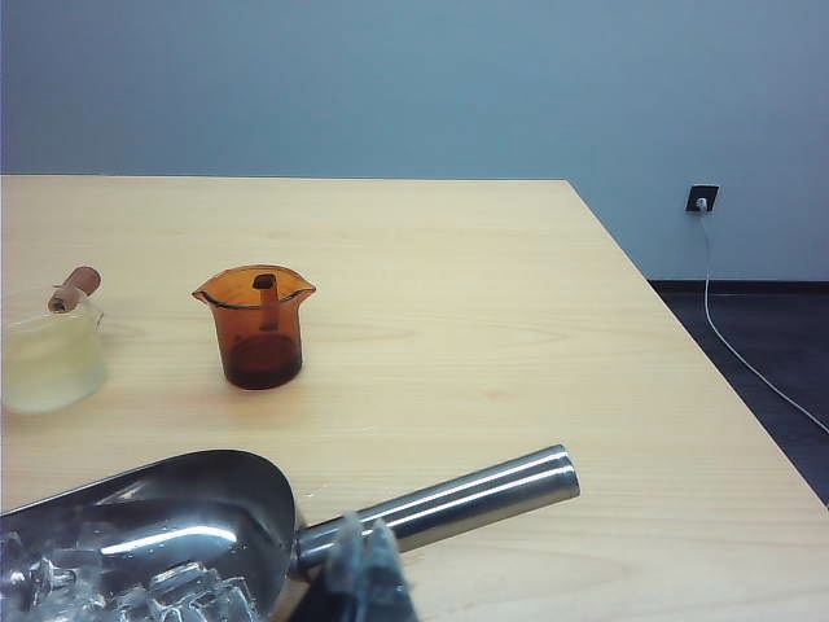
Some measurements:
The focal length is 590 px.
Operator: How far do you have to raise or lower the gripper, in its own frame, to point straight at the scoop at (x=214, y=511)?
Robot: Go 10.9 cm down.
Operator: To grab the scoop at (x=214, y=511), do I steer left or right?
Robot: Left, that's it.
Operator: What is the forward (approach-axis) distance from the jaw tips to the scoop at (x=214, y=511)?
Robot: About 9.5 cm.
